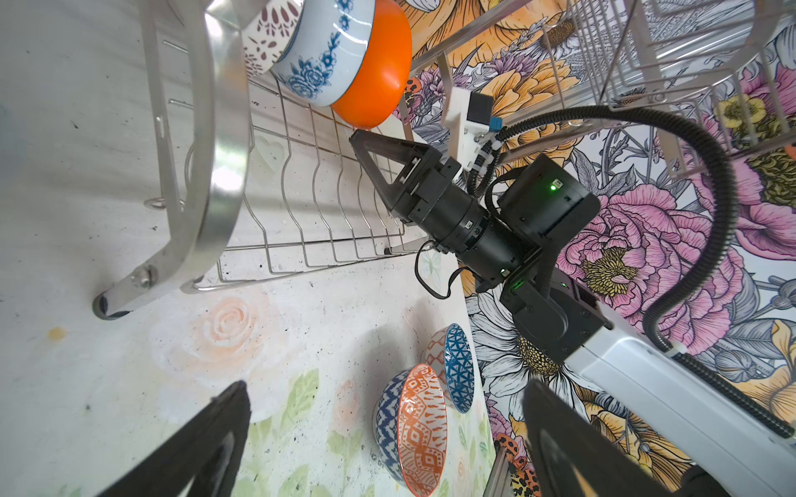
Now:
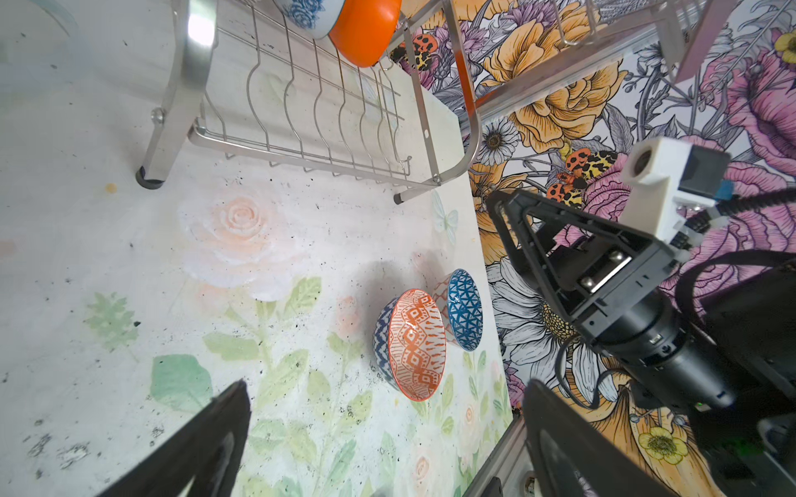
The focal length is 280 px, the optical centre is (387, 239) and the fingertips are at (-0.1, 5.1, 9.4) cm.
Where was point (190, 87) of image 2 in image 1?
[203, 249]
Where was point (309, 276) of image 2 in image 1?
[306, 371]
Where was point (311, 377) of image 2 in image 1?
[313, 495]
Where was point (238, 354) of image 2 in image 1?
out of view
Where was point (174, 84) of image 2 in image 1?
[183, 248]
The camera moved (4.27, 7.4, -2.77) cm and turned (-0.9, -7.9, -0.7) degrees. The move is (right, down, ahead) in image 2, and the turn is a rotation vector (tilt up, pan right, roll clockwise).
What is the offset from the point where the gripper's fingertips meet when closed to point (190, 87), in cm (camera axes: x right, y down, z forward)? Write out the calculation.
Match in image 1: (203, 249)
Lens distortion: small
Without the rotation = (203, 249) rotated by (0.9, 7.9, 0.7) degrees = (254, 242)
Parallax in y = 242 - 87 = 155 px
Pixels from centre = 242 - 239 = 3 px
Depth = (focal length · move down - pixels from centre · move ahead) / parallax = (280 · 7.4 - 3 · (-2.77)) / 155 = (2072 - (-8.31)) / 155 = 2080.31 / 155 = 13.4 cm
Right of the camera ≈ -9.4 cm
Down from the camera ≈ -6.8 cm
Offset = (right, down, depth) - fingertips = (-9.4, -6.8, 13.4) - (-0.1, 5.1, 9.4) = (-9.3, -11.9, 4.0) cm
Between the fingers? no
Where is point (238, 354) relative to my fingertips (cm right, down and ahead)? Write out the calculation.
Match in image 1: out of view, so can't triangulate
Depth by eye ≈ 23.2 cm
Right of the camera ≈ -12.4 cm
Down from the camera ≈ 8.9 cm
Offset = (right, down, depth) - fingertips = (-12.4, 8.9, 23.2) - (-0.1, 5.1, 9.4) = (-12.3, 3.8, 13.8) cm
Between the fingers? no
